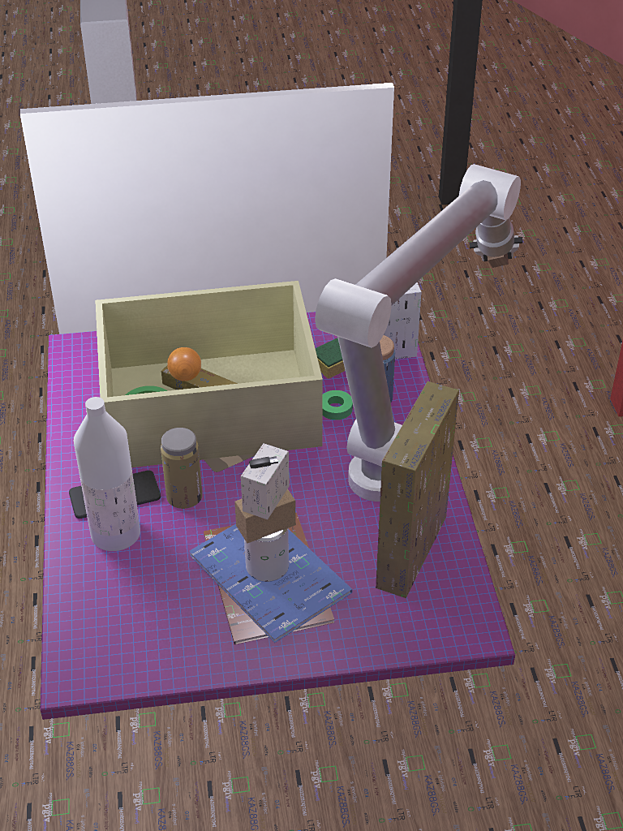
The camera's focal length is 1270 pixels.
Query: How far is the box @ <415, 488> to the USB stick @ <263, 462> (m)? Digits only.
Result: 0.24
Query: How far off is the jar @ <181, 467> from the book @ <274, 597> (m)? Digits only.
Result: 0.29
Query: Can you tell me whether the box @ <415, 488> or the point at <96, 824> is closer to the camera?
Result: box @ <415, 488>
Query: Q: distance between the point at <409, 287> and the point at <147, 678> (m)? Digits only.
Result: 0.75
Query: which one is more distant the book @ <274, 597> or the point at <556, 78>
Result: point at <556, 78>
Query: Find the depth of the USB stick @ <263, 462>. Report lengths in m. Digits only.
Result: 1.99
